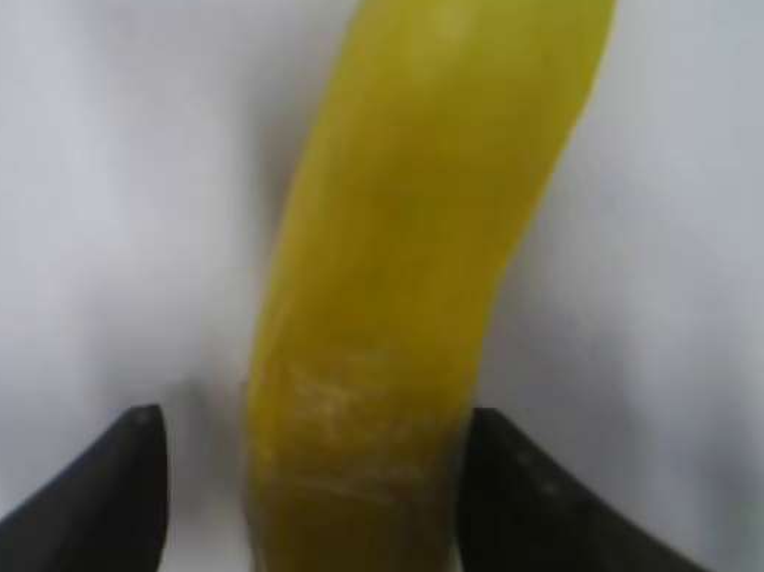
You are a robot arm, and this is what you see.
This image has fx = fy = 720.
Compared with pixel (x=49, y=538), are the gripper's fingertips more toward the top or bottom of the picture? Top
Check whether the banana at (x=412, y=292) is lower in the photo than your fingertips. No
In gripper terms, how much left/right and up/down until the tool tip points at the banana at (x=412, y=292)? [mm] Right 15 mm / up 31 mm
